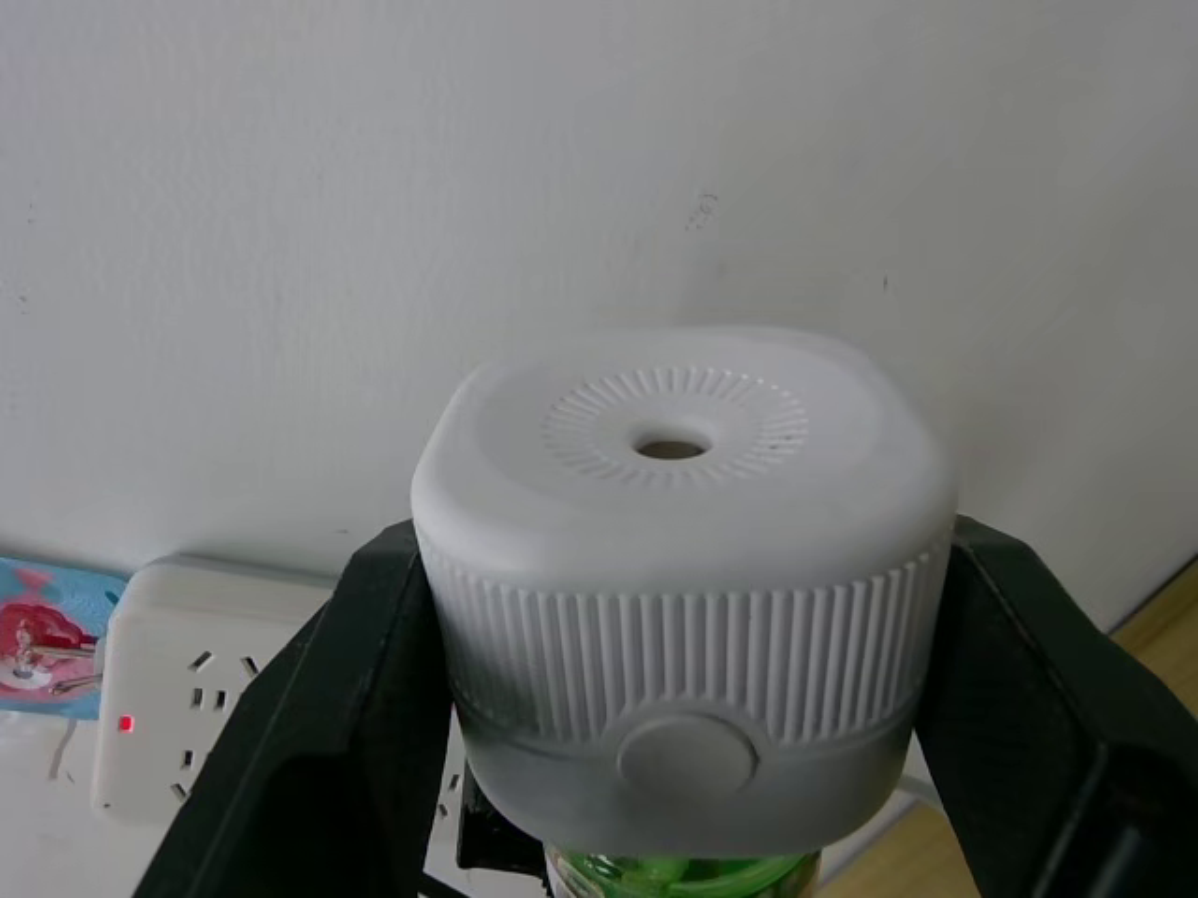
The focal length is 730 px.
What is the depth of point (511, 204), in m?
0.211
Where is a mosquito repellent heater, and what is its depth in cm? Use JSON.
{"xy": [686, 562], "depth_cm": 6.2}
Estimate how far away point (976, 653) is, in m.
0.072
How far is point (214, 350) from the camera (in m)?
0.223
